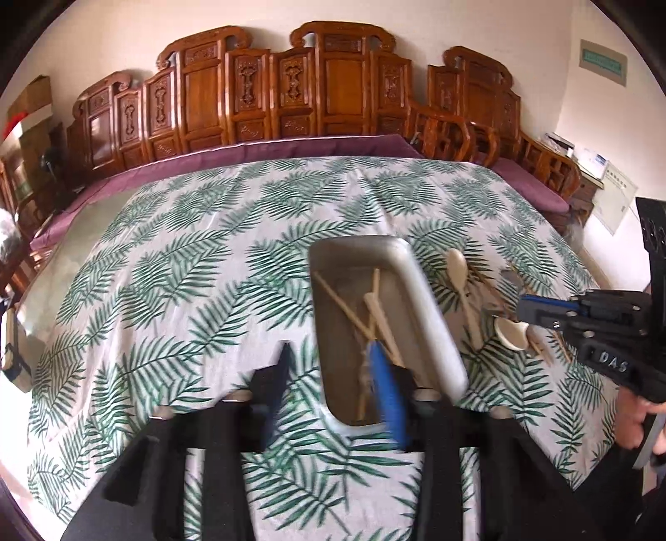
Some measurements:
the grey metal tray @ [429, 316] z-depth:
25 centimeters
depth at the point at [368, 378]:
24 centimeters
estimated depth of the chopstick @ [341, 304]:
29 centimeters
camera proximity the point at [205, 194] vs the tablecloth @ [187, 271]:
The tablecloth @ [187, 271]
the point at [501, 281] depth:
34 centimeters
depth of the point at [431, 336]:
25 centimeters
